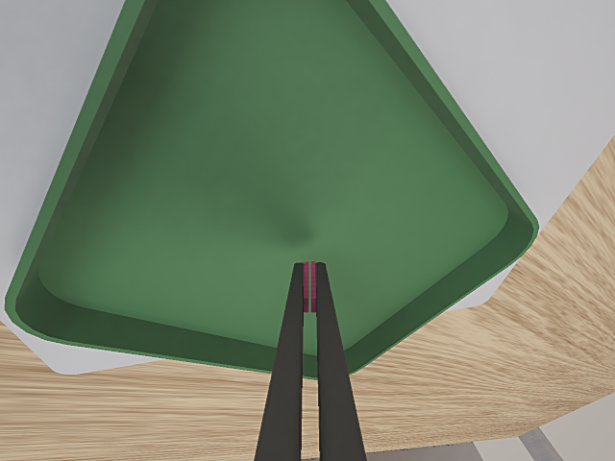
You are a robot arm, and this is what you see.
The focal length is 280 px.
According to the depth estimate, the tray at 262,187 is 0.119 m from the camera.
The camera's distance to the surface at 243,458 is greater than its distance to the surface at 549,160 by 0.214 m.
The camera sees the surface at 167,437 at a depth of 0.269 m.
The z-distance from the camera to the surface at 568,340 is 0.364 m.
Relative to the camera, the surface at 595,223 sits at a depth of 0.202 m.
